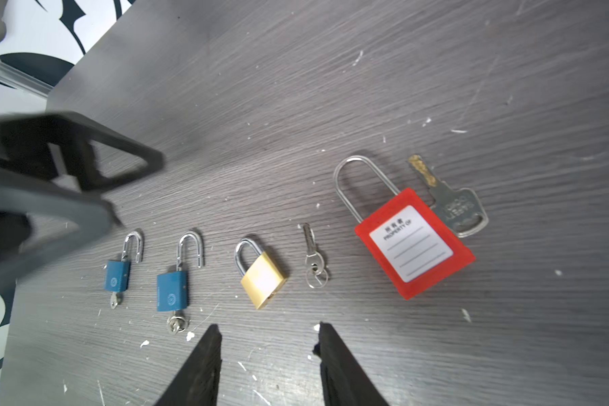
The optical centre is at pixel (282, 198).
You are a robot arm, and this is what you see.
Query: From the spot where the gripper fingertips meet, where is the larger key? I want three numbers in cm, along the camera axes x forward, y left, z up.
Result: (3.7, -10.7, 5.1)
